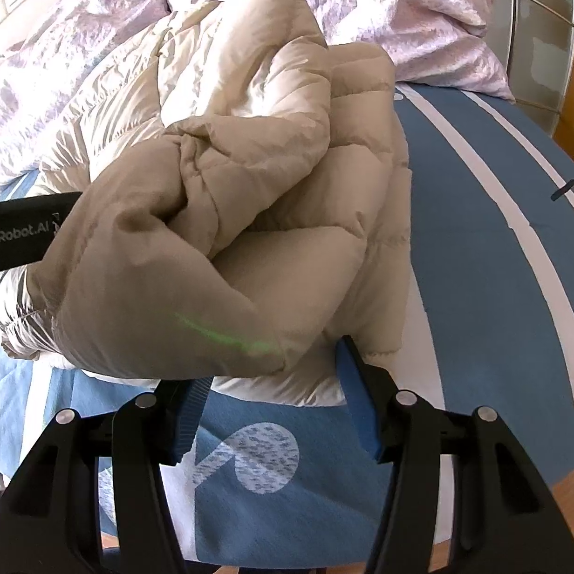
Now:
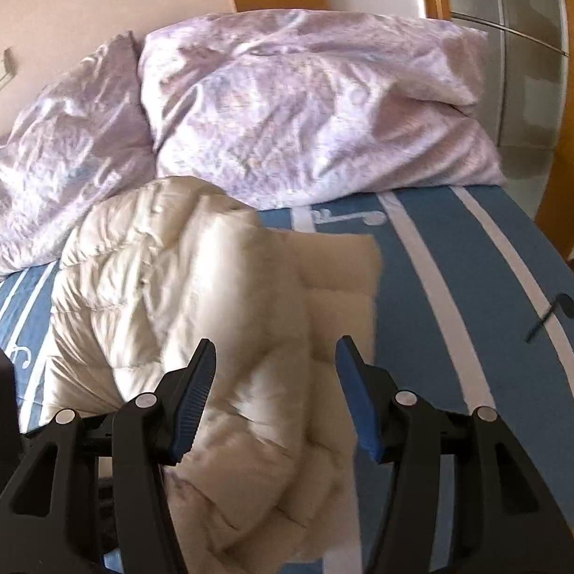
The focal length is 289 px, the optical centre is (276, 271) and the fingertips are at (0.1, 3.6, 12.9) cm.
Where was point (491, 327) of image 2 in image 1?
[518, 181]
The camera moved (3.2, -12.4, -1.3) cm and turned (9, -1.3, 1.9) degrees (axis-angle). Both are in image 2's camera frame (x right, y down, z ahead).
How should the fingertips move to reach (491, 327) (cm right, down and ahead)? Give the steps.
Same point in image 1: (518, 181)
Lens distortion: too large to triangulate
Depth ≈ 22.8 cm
Right of the camera ≈ 21.8 cm
Down from the camera ≈ 5.7 cm
Offset = (right, down, depth) - fingertips = (21.8, 5.7, 22.8) - (0.1, 3.6, 12.9) = (21.7, 2.1, 9.9) cm
Would the fingertips close on that exact spot? no
